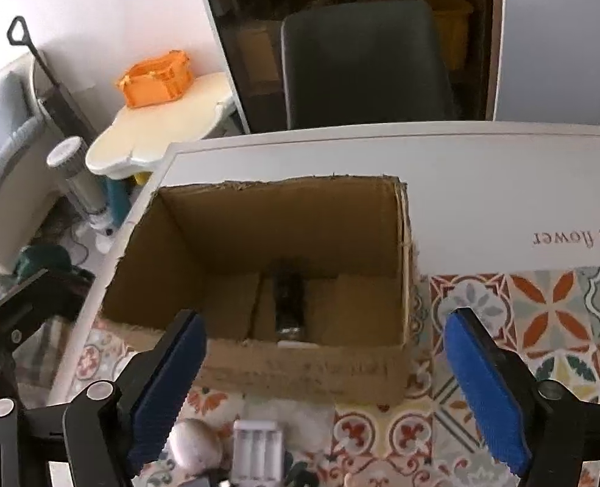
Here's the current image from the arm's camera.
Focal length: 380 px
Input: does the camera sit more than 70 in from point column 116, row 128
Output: no
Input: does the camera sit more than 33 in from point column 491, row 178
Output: no
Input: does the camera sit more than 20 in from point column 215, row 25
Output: yes
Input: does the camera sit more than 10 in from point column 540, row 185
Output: yes
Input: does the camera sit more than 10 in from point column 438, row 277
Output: yes
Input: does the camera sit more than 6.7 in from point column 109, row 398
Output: no
